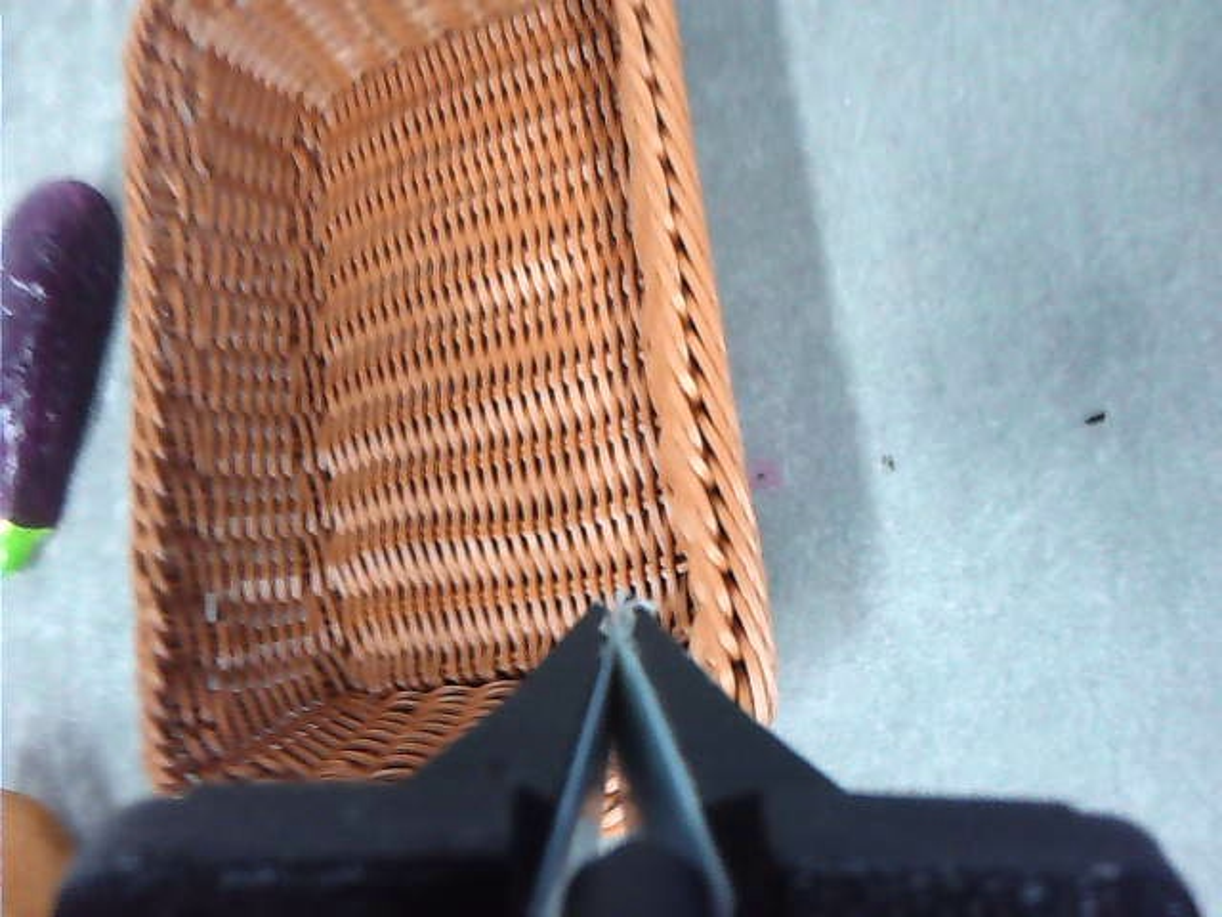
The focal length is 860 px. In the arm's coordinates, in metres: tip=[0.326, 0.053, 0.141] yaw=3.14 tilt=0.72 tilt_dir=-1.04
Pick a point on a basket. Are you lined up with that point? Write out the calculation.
Basket: at (422, 363)
Spot straight below the gripper: (749, 636)
Error right in the image ~ -0.124 m
Error up in the image ~ 0.094 m
Image right, in the arm's axes = (cos(yaw), sin(yaw)) = (cos(3.14), sin(3.14)) = (-1.000, 0.002)
Image up, in the arm's axes = (-sin(yaw), cos(yaw)) = (-0.002, -1.000)
Move = error right * image right + error up * image up = -0.124 * (-1.000, 0.002) + 0.094 * (-0.002, -1.000) = (0.124, -0.094) m
Target = tip + move = (0.326, 0.053) + (0.124, -0.094) = (0.450, -0.041) m
Distance to move = sqrt(0.124**2 + (-0.094)**2) = 0.156 m
Lined up (within 0.02 m)? 0.156 >= 0.02, so no
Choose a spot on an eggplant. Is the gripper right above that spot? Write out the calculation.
Eggplant: at (52, 360)
Spot straight below the gripper: (749, 636)
Error right in the image ~ -0.296 m
Error up in the image ~ 0.112 m
Image right, in the arm's axes = (cos(yaw), sin(yaw)) = (cos(3.14), sin(3.14)) = (-1.000, 0.002)
Image up, in the arm's axes = (-sin(yaw), cos(yaw)) = (-0.002, -1.000)
Move = error right * image right + error up * image up = -0.296 * (-1.000, 0.002) + 0.112 * (-0.002, -1.000) = (0.296, -0.113) m
Target = tip + move = (0.326, 0.053) + (0.296, -0.113) = (0.622, -0.060) m
Distance to move = sqrt(0.296**2 + (-0.113)**2) = 0.317 m
Lined up (within 0.02 m)? 0.317 >= 0.02, so no
